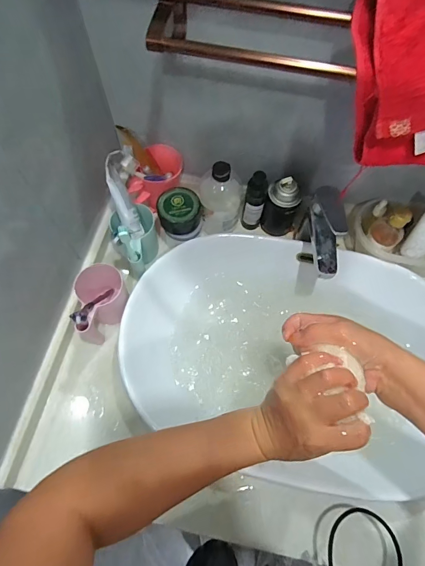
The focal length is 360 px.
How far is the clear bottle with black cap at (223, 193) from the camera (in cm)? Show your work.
Edge pixels: (217, 161), (225, 233)
True size ≈ 13.3 cm
Size in the image = √((225 − 217)² + (233 − 161)²) = 72 px
Distance = focal length × true size ÷ size in the image = 360 × 13.3 ÷ 72 = 66.5 cm
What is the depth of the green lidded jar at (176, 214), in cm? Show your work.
Edge pixels: (180, 187), (180, 241)
True size ≈ 9.9 cm
Size in the image = 241 − 187 = 54 px
Distance = focal length × true size ÷ size in the image = 360 × 9.9 ÷ 54 = 66.0 cm
